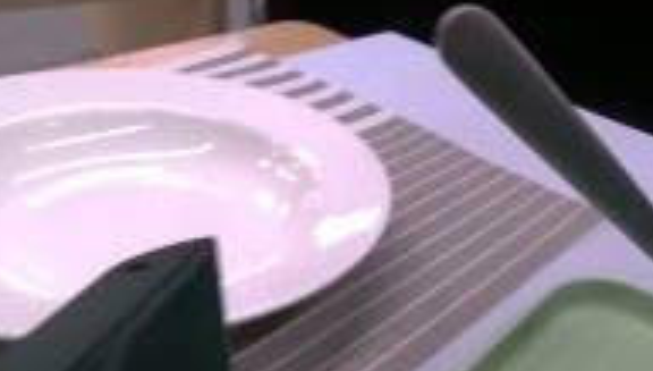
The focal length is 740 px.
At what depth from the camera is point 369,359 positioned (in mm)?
282

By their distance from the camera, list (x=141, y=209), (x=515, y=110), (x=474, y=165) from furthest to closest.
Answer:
(x=474, y=165)
(x=141, y=209)
(x=515, y=110)

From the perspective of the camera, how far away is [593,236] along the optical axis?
14.74 inches

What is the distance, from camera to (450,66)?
0.454 feet

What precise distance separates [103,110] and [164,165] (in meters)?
0.04

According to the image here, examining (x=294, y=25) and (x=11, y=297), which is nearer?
(x=11, y=297)

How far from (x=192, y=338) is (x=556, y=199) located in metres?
0.35

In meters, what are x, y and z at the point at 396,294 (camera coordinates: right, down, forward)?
(0.031, 0.047, 0.320)

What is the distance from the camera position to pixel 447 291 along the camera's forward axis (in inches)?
12.76

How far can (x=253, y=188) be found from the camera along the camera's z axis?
36.8 centimetres

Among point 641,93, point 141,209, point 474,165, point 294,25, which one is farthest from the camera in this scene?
point 641,93

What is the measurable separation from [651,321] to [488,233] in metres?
0.10

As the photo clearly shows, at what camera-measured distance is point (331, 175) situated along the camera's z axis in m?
0.35

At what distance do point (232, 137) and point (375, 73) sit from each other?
0.19m

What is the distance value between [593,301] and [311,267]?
129 millimetres

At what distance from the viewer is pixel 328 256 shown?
28.7 cm

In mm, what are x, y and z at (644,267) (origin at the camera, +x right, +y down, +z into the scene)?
(161, 41, 353)

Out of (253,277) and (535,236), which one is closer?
(253,277)

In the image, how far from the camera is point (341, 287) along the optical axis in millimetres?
323

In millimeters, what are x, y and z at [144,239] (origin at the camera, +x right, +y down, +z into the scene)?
(-75, 24, 334)

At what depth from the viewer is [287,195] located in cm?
35.4

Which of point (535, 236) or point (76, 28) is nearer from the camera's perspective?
point (535, 236)

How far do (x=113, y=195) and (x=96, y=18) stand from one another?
220.0 cm
